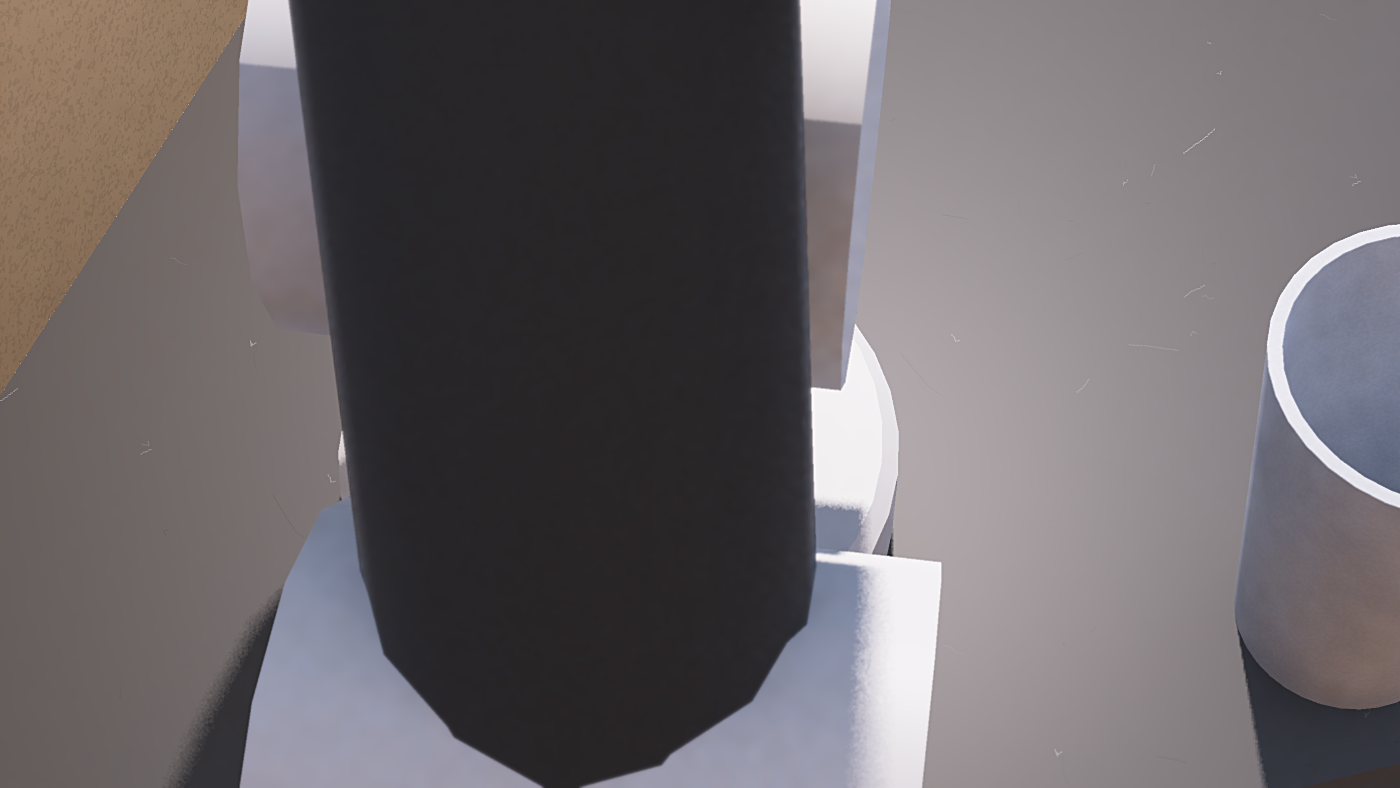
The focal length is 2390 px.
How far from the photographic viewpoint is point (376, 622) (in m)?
0.395

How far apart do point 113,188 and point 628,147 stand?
0.335 metres

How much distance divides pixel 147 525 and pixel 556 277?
277 mm

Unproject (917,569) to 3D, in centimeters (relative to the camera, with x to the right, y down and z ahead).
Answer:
(3.8, 3.1, 42.2)

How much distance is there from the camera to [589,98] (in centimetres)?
33.2

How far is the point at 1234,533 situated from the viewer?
584 millimetres

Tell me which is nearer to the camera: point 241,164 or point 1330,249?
point 241,164

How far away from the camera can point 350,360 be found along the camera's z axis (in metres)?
0.369

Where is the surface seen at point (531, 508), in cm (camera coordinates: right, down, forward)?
(-2.5, 1.7, 36.0)

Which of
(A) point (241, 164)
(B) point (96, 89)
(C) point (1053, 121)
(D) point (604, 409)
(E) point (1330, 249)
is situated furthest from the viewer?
(C) point (1053, 121)

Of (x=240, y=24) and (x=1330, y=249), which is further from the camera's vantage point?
(x=240, y=24)

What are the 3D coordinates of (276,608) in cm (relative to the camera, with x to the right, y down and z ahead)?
(-10.2, 5.2, 57.7)

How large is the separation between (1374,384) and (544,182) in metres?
0.269

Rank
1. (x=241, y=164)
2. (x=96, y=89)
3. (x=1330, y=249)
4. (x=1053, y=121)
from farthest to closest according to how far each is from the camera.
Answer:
(x=1053, y=121)
(x=96, y=89)
(x=1330, y=249)
(x=241, y=164)

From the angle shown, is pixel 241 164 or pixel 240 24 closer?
pixel 241 164

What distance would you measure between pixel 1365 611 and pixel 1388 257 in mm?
75

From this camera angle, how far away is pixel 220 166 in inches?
25.68

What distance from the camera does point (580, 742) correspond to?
379 mm

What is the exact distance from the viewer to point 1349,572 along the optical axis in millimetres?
498

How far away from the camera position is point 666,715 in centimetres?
37.9

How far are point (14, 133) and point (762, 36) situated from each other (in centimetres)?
29.2

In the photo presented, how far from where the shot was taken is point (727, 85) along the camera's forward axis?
1.121 ft

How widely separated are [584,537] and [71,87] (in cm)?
29.3
